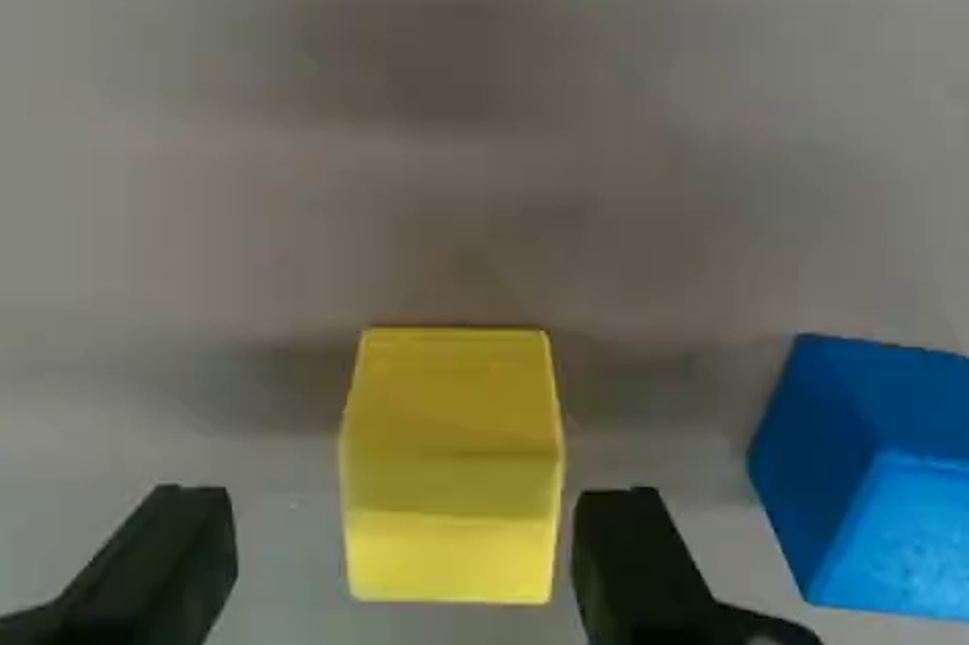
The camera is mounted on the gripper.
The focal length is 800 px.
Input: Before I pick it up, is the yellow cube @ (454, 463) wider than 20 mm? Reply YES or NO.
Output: YES
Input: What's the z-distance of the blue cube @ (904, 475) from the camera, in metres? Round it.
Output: 0.17 m
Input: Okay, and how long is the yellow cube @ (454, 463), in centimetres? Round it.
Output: 7 cm
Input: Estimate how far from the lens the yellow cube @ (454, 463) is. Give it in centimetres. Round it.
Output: 17 cm
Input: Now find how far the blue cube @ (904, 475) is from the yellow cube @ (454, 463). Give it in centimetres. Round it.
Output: 10 cm
